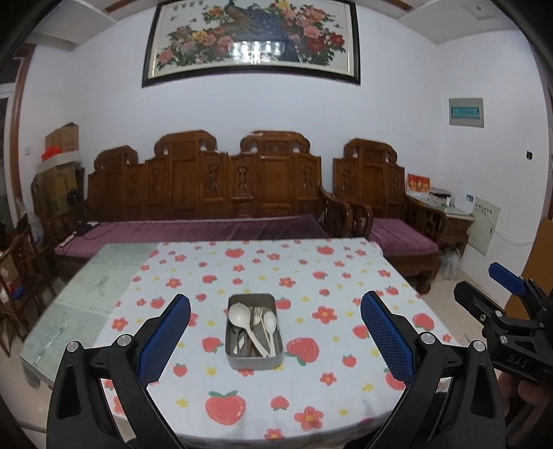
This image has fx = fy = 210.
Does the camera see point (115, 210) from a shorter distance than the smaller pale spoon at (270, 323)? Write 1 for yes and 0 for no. 0
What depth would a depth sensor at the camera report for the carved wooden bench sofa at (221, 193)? 152.6 cm.
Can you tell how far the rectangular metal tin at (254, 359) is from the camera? 37.7 cm.
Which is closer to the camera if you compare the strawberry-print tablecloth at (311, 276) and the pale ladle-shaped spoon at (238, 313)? The pale ladle-shaped spoon.
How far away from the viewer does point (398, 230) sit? 136.9 cm.
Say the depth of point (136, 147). 139.0 cm.
